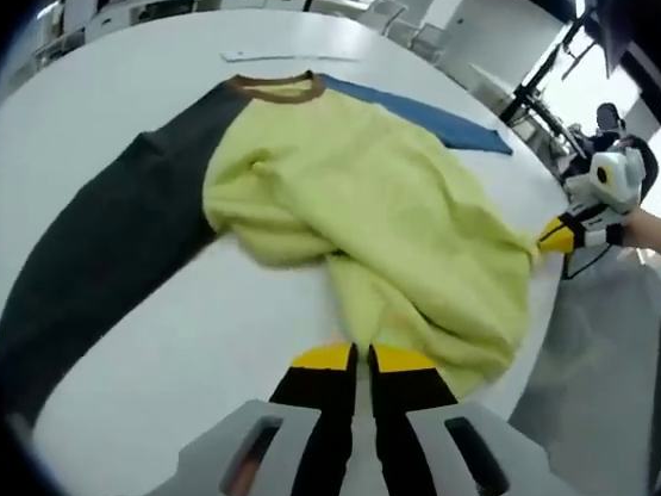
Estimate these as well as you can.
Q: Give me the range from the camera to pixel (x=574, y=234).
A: 19 cm
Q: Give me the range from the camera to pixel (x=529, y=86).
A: 57 cm
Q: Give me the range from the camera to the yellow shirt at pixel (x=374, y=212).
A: 19 cm
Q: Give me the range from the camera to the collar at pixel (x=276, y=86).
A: 27 cm
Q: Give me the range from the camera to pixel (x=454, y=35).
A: 302 cm
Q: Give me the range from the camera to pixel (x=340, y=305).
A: 16 cm
